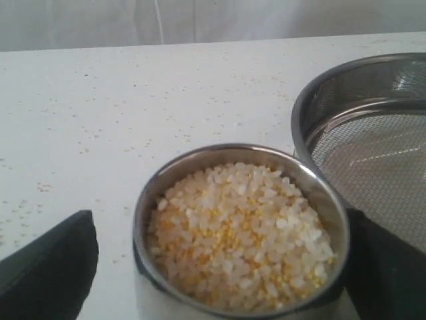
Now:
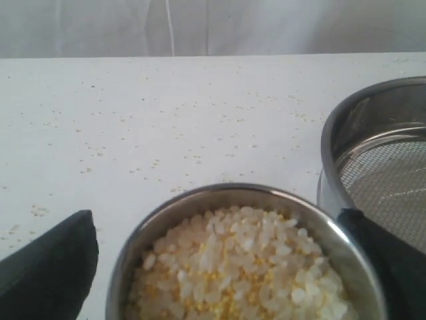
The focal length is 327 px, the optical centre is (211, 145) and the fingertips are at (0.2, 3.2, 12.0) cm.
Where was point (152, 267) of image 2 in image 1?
[165, 208]
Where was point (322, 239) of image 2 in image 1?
[302, 185]
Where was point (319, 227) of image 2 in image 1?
[300, 176]
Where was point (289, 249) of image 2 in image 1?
[275, 192]
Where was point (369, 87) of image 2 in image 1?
[334, 68]
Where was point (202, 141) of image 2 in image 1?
[191, 121]
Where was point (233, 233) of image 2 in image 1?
[229, 182]
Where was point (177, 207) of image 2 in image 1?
[182, 164]
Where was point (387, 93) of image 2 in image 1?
[351, 72]
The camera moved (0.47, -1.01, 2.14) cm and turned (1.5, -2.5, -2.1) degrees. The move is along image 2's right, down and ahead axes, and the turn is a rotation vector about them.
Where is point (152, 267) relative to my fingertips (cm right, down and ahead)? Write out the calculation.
Match in image 1: (165, 208)
Lens distortion: small
Without the rotation = (165, 208) rotated by (-1.5, 2.5, 2.1) degrees = (177, 215)
Disparity in y = 215 - 267 = -52 px
Pixels from centre = 215 - 145 = 70 px
Depth = (focal length × move down - pixels from centre × move ahead) / disparity = (327 × (-1.01) - 70 × 2.14) / (-52) = (-330.27 - 149.8) / (-52) = -480.07 / (-52) = 9.2 cm
Right of the camera = (x - centre x) × depth / focal length = (152 - 211) × 9.2 / 327 = -1.7 cm
Down from the camera = (y - centre y) × depth / focal length = (267 - 145) × 9.2 / 327 = 3.4 cm
From the fingertips = (right, down, depth) - fingertips = (-1.7, 3.4, 9.2) - (0.2, 3.2, 12.0) = (-1.9, 0.2, -2.8) cm
Is that point where the fingertips would close? maybe
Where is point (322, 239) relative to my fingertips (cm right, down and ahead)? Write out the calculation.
Match in image 1: (302, 185)
Lens distortion: small
Without the rotation = (302, 185) rotated by (-1.5, 2.5, 2.1) degrees = (316, 198)
Disparity in y = 198 - 239 = -41 px
Pixels from centre = 198 - 145 = 53 px
Depth = (focal length × move down - pixels from centre × move ahead) / disparity = (327 × (-1.01) - 53 × 2.14) / (-41) = (-330.27 - 113.42) / (-41) = -443.69 / (-41) = 10.8 cm
Right of the camera = (x - centre x) × depth / focal length = (322 - 211) × 10.8 / 327 = 3.7 cm
Down from the camera = (y - centre y) × depth / focal length = (239 - 145) × 10.8 / 327 = 3.1 cm
From the fingertips = (right, down, depth) - fingertips = (3.7, 3.1, 10.8) - (0.2, 3.2, 12.0) = (3.5, -0.1, -1.2) cm
Is that point where the fingertips would close? maybe
